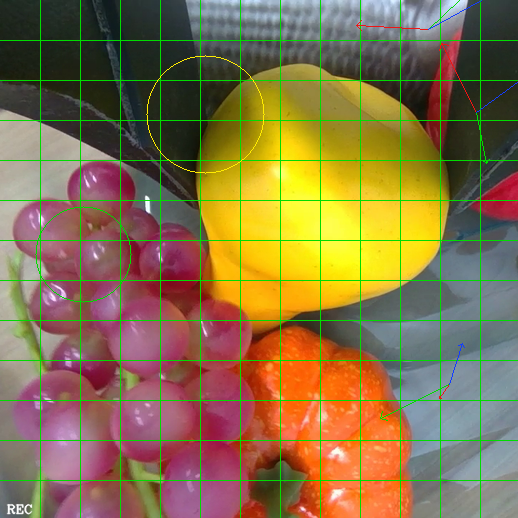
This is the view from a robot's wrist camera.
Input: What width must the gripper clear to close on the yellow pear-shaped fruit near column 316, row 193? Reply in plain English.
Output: My estimate is 65 mm.
